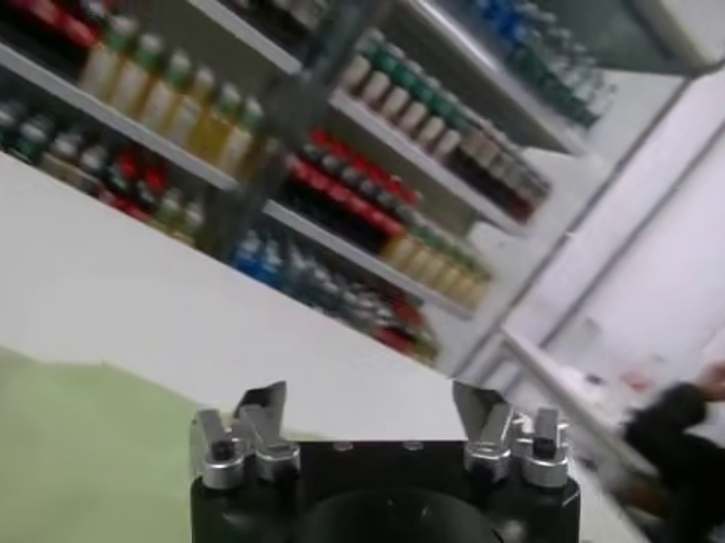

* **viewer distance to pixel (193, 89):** 118.3 cm.
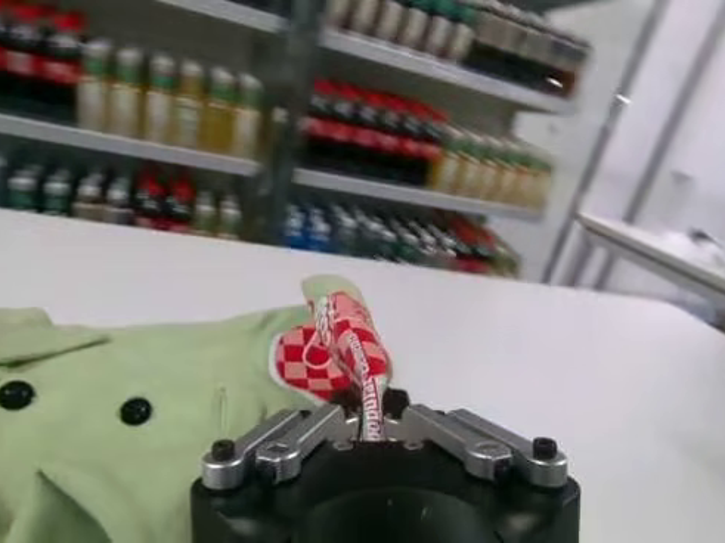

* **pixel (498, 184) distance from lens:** 144.1 cm.
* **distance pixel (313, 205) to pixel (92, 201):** 58.5 cm.
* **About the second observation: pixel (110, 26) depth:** 116.2 cm.
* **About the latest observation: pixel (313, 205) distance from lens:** 142.8 cm.
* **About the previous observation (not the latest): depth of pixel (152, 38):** 111.9 cm.
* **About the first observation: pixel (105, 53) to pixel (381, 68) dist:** 67.4 cm.
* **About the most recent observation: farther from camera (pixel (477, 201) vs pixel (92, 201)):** Pixel (477, 201).
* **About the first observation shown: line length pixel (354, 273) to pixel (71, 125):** 92.6 cm.
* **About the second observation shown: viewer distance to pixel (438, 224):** 158.9 cm.
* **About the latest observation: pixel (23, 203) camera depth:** 109.7 cm.
